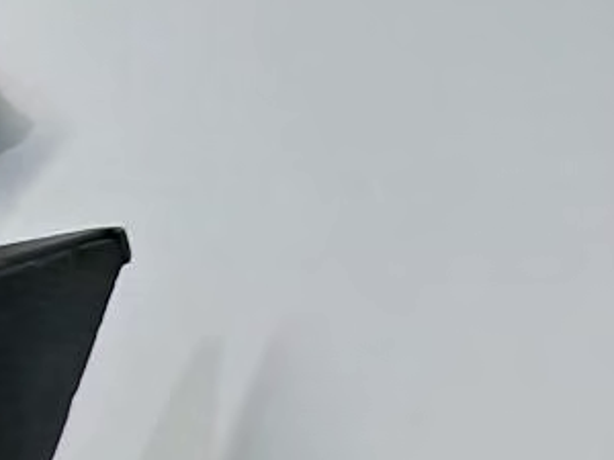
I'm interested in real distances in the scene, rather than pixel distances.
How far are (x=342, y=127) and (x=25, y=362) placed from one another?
0.11 metres

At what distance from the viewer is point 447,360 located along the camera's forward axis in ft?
0.50

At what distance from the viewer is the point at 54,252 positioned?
0.09 m

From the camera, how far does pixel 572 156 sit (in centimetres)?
17.6

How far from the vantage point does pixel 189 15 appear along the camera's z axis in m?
0.18

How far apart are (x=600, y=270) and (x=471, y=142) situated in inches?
2.06

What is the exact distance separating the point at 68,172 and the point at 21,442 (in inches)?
3.49

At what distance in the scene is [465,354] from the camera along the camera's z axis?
0.504 feet

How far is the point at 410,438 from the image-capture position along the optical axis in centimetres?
14.6

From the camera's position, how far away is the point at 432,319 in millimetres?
156

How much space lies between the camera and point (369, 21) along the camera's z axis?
18.2 cm

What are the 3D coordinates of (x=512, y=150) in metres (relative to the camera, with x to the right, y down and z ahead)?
(0.060, -0.023, 0.174)

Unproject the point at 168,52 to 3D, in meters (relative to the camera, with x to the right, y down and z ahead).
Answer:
(-0.036, -0.048, 0.174)

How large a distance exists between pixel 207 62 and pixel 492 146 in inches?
3.23

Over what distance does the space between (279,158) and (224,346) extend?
0.05 meters

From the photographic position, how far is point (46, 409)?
9.0cm

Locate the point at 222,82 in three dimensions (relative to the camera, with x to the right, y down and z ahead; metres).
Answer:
(-0.022, -0.039, 0.172)
